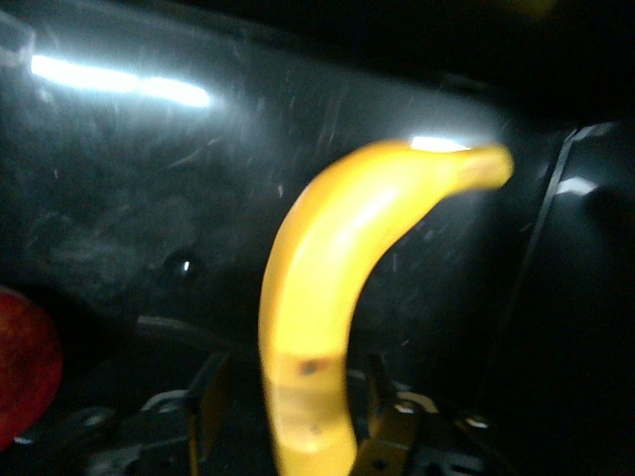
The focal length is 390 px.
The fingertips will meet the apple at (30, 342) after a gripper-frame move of 106mm left, 23mm up and 10mm back.
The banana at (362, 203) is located 86mm from the end effector's fingertips.
